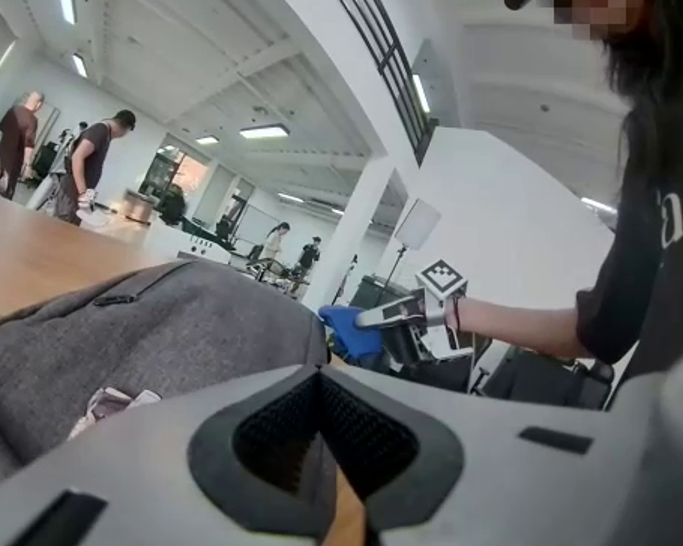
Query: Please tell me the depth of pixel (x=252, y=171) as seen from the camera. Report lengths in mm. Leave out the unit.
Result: 4163
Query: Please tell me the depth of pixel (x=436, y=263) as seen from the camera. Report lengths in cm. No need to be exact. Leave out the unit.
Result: 38
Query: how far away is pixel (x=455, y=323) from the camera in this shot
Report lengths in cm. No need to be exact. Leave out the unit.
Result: 34
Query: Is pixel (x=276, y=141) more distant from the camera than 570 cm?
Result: no
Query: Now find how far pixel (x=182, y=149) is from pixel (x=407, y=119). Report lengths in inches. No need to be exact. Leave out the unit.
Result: 178
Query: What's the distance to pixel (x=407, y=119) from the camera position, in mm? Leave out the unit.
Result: 2698
